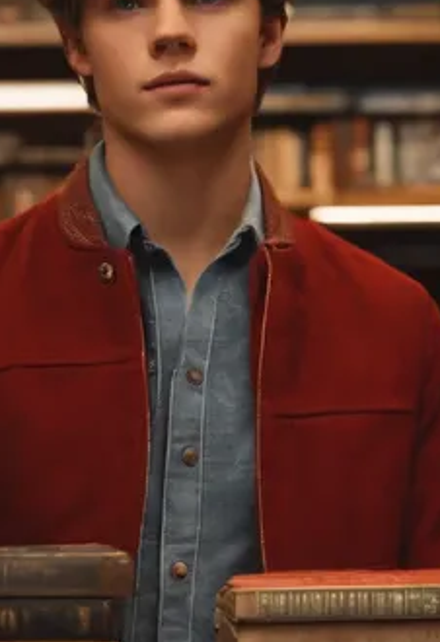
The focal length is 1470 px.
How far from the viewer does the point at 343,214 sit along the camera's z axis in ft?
10.6

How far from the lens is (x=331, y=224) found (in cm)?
328

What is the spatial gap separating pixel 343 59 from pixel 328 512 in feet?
6.80

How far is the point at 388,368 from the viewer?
4.88 ft

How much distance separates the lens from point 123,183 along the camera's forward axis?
146 cm

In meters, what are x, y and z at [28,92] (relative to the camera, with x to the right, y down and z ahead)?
(-0.42, -0.50, 3.22)

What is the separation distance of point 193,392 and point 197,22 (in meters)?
0.35

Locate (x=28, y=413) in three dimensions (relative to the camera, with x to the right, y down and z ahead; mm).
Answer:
(-186, 90, 1418)

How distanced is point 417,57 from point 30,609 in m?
2.65

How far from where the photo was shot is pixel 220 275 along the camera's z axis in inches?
58.1

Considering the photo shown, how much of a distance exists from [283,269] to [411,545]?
314 millimetres

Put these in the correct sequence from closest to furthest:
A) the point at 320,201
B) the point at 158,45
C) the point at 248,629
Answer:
the point at 248,629 < the point at 158,45 < the point at 320,201

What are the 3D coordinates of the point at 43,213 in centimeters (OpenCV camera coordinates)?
(-19, -11, 155)

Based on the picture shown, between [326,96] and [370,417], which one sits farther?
[326,96]

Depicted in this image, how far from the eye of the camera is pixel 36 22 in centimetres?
318

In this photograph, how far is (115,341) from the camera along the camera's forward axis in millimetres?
1427

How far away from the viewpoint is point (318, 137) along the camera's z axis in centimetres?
327

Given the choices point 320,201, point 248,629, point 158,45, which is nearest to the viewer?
point 248,629

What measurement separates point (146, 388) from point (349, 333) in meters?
0.22

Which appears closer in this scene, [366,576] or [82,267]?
[366,576]

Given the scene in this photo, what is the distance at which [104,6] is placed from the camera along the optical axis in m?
1.37

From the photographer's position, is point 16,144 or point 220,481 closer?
point 220,481

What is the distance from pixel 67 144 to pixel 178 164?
2.02 m
